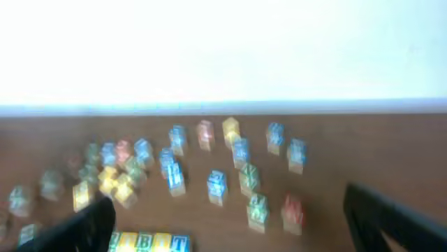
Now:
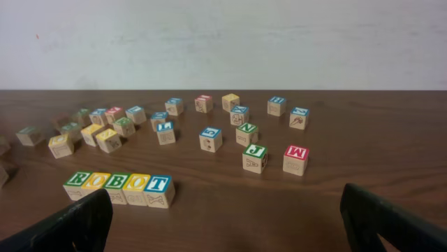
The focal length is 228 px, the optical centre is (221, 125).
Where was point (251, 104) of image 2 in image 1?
[250, 133]
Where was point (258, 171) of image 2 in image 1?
[262, 229]
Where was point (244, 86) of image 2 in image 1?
[243, 108]
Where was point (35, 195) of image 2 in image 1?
out of view
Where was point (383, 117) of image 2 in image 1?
[374, 150]
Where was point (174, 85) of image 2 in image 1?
[174, 108]
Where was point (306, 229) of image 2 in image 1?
out of view
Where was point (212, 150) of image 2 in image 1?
[220, 201]
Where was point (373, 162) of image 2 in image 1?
hidden
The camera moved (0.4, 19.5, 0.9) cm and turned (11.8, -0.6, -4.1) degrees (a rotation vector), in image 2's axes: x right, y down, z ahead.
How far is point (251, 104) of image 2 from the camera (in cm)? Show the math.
Match in image 1: (250, 133)
Lens distortion: small
With the camera's turn undone = (250, 133) rotated by (-11.8, 0.6, 4.1) degrees = (251, 183)
Disparity in y = 183 - 104 = 79 px
Pixels from centre = 183 - 125 = 58 px
Depth = (focal length × move down - pixels from centre × move ahead) / disparity = (228 × 19.5 - 58 × 0.9) / 79 = (4446 - 52.2) / 79 = 4393.8 / 79 = 55.6 cm
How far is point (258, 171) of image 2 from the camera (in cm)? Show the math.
Match in image 1: (262, 229)
Lens distortion: small
With the camera's turn undone = (262, 229) rotated by (-11.8, 0.6, 4.1) degrees = (260, 296)
Disparity in y = 296 - 171 = 125 px
Pixels from centre = 296 - 125 = 171 px
Depth = (focal length × move down - pixels from centre × move ahead) / disparity = (228 × 19.5 - 171 × 0.9) / 125 = (4446 - 153.9) / 125 = 4292.1 / 125 = 34.3 cm
